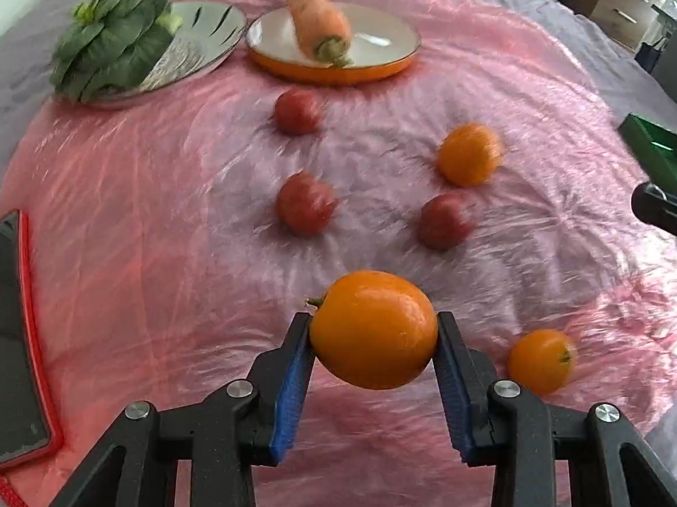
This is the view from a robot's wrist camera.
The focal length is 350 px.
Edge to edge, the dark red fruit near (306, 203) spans 3 centimetres.
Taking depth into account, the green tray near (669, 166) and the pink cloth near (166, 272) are 49 centimetres apart.
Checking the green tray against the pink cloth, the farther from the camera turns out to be the green tray.
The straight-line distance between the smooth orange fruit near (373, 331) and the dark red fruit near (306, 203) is 10 centimetres.
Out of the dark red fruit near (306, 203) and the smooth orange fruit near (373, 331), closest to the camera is the smooth orange fruit.
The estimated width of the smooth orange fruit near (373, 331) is 4 centimetres.
